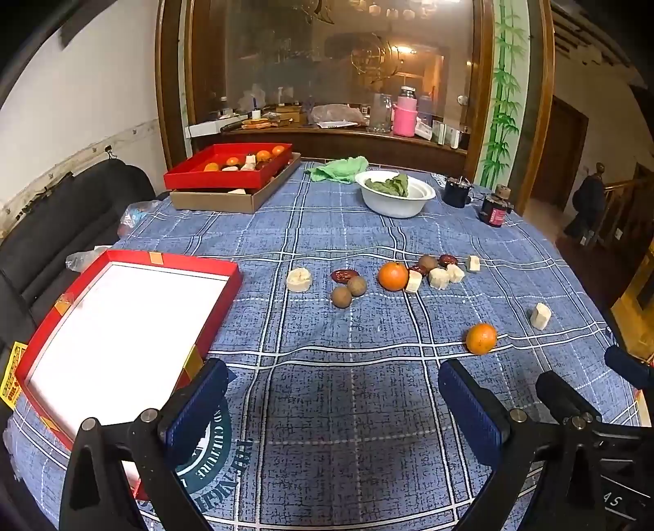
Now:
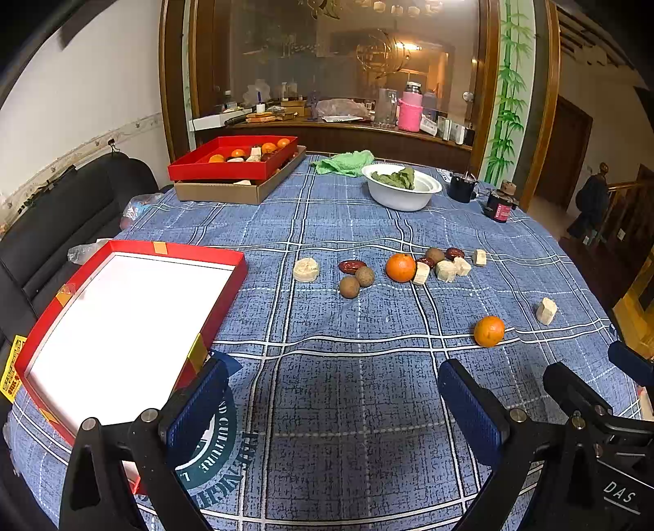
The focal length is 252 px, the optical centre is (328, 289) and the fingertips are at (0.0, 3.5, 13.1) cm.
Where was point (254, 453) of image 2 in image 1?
[248, 460]
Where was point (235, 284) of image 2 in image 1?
[229, 295]
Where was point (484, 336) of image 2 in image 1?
[476, 343]
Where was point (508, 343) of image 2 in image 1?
[501, 350]
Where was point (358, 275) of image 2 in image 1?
[350, 285]
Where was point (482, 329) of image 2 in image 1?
[475, 336]
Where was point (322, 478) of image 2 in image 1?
[314, 484]
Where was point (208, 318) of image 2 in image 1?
[203, 328]
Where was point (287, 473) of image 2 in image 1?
[281, 479]
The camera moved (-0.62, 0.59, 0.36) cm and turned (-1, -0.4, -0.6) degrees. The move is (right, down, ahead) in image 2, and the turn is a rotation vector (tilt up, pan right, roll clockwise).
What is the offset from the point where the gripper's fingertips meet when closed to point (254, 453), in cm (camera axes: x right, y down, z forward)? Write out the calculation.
In image 1: (248, 460)
Lens distortion: too large to triangulate
Estimated depth ≈ 14.8 cm
Right of the camera ≈ -5.3 cm
Down from the camera ≈ 11.8 cm
Offset = (right, down, depth) - fingertips = (-5.3, 11.8, 14.8) - (0.0, 3.5, 13.1) = (-5.3, 8.3, 1.7) cm
Between the fingers? no
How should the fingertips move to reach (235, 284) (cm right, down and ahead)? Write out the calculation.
In image 1: (229, 295)
Lens distortion: small
With the camera's turn undone = (229, 295) rotated by (1, 0.4, 0.6) degrees = (231, 290)
Parallax in y = 290 - 284 = 6 px, too small to triangulate
Estimated depth ≈ 25.7 cm
Right of the camera ≈ -10.0 cm
Down from the camera ≈ -0.5 cm
Offset = (right, down, depth) - fingertips = (-10.0, -0.5, 25.7) - (0.0, 3.5, 13.1) = (-10.0, -4.0, 12.6) cm
Between the fingers? no
